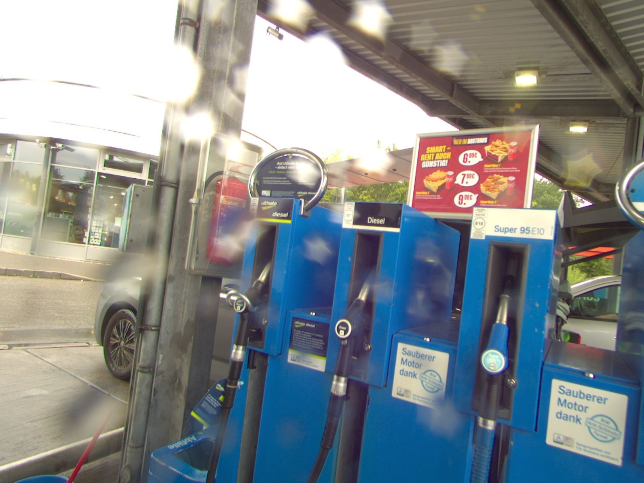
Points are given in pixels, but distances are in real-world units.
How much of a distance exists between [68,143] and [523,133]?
1544cm

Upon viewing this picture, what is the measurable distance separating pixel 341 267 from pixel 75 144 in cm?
1488

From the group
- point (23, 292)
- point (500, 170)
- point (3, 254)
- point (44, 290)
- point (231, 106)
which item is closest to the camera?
point (500, 170)

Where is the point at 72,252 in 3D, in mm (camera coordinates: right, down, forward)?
(-8104, 363, 13479)

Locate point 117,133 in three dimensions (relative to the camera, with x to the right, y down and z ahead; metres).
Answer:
(-6.58, -3.33, 13.35)

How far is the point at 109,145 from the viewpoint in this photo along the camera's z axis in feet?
43.7

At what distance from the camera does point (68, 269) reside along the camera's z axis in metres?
10.7

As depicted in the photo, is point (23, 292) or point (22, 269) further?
point (22, 269)

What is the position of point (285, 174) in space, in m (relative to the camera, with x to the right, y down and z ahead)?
(-0.12, -0.22, 1.36)

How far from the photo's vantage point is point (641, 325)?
4.22 feet

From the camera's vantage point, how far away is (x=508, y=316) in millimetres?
2167

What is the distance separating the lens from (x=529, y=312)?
2.04 meters

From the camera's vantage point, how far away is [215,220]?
180cm

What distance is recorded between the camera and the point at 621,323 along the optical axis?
1261 mm

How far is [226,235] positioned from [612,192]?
15.6 m

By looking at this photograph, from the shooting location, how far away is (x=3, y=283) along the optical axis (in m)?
8.49

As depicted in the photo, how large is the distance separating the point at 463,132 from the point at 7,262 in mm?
12276

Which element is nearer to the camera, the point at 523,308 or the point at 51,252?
the point at 523,308

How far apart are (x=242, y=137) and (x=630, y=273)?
1.66 m

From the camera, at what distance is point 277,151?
135 centimetres

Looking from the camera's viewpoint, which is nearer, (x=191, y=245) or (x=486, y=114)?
(x=486, y=114)

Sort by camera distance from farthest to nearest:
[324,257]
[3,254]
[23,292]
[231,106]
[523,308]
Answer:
[3,254] > [23,292] > [523,308] > [231,106] > [324,257]

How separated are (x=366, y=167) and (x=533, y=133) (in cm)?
1269
